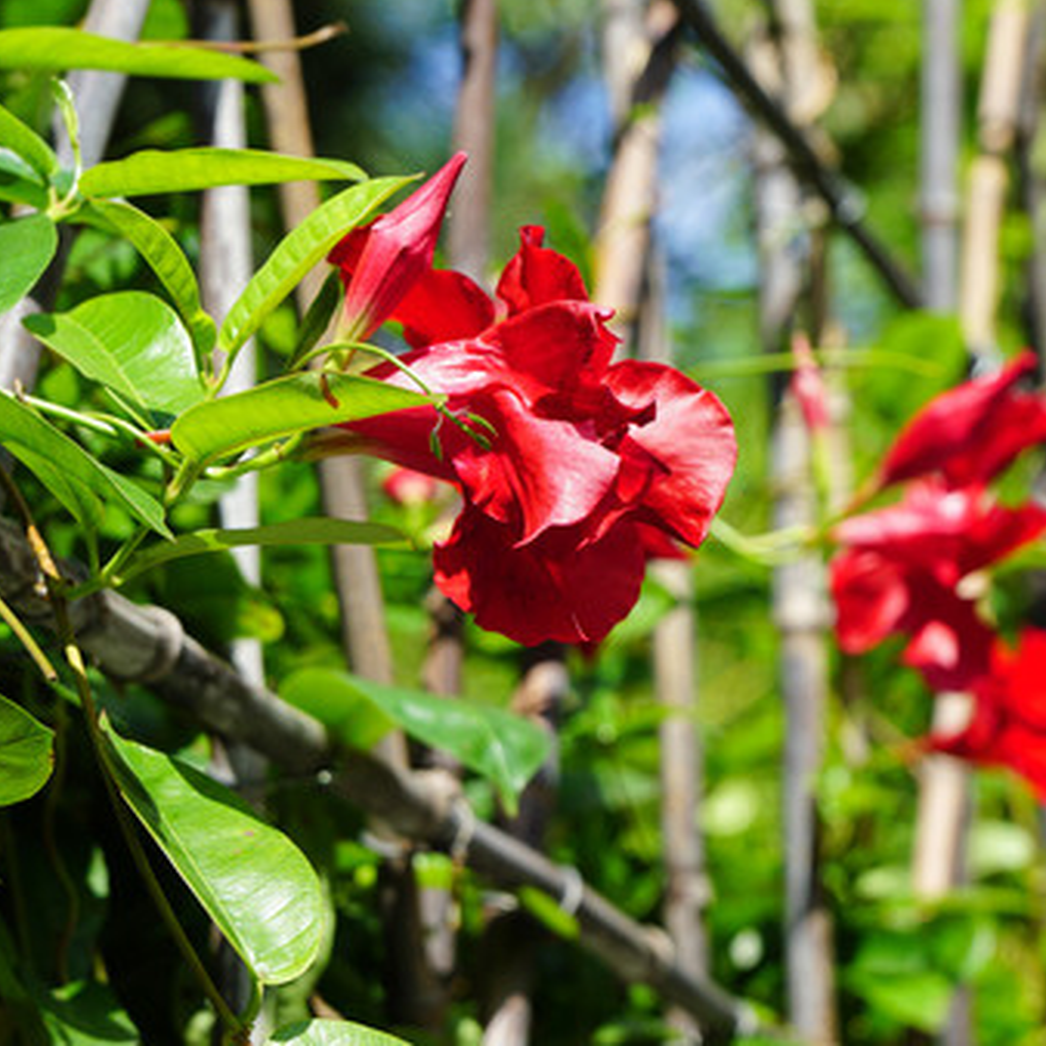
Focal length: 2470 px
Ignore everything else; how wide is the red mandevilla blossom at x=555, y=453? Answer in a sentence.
It's about 74 millimeters across.
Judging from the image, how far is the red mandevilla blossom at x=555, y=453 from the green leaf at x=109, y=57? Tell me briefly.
Roughly 152 millimeters.
